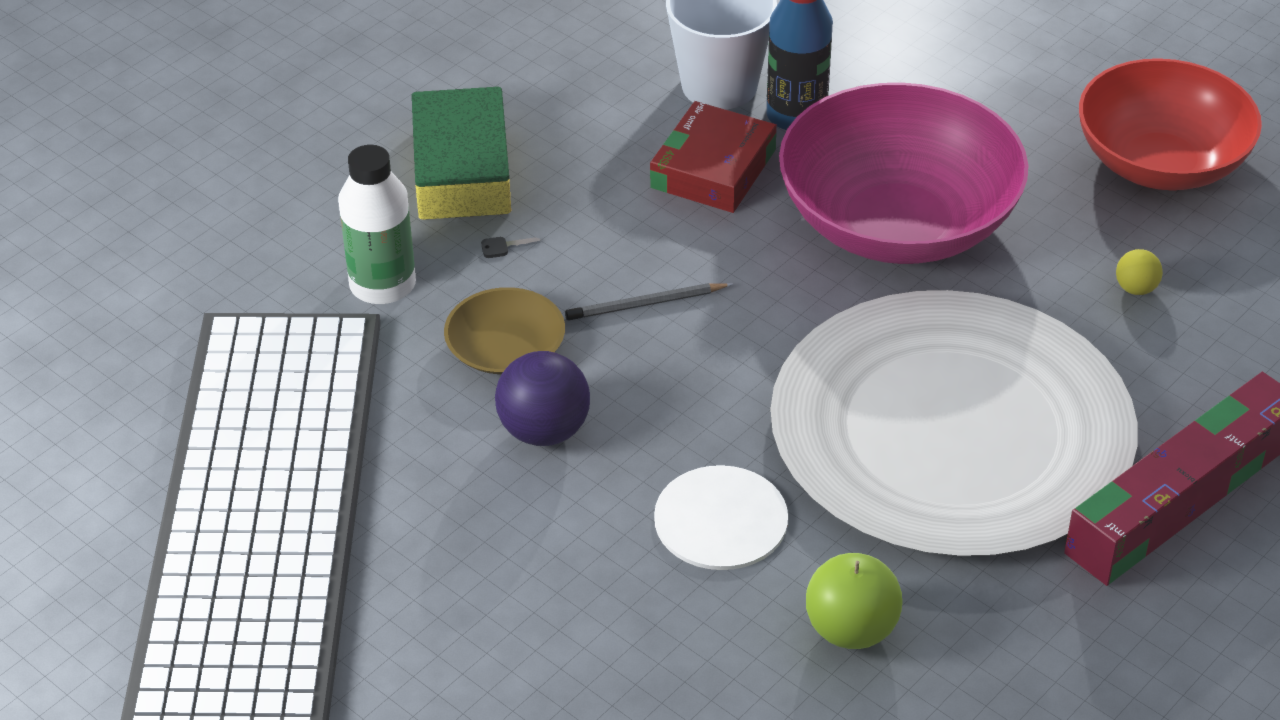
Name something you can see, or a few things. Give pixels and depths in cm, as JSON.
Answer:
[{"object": "box", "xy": [713, 156], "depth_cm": 188.3}, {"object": "bowl", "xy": [502, 327], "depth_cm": 178.3}]

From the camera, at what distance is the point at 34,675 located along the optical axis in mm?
1564

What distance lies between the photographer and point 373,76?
2000mm

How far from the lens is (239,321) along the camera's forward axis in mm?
1771

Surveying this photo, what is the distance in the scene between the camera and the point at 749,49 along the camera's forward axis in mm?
1918

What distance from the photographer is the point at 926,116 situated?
1899 millimetres

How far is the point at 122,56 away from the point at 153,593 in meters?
0.602

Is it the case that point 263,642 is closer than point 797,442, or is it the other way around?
point 263,642

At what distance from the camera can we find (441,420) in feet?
5.651

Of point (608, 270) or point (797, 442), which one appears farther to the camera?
point (608, 270)

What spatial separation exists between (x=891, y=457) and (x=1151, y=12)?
1.896 feet

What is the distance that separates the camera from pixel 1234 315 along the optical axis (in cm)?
179.3

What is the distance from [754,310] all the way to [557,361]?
195 mm

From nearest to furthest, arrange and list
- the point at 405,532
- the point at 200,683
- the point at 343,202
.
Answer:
the point at 200,683 → the point at 405,532 → the point at 343,202

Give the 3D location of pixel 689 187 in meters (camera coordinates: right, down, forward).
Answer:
(0.039, -0.134, 1.878)

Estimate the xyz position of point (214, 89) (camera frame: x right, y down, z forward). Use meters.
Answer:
(-0.351, -0.223, 1.990)

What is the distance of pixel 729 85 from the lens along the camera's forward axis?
1944mm

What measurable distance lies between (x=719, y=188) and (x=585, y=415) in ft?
0.883
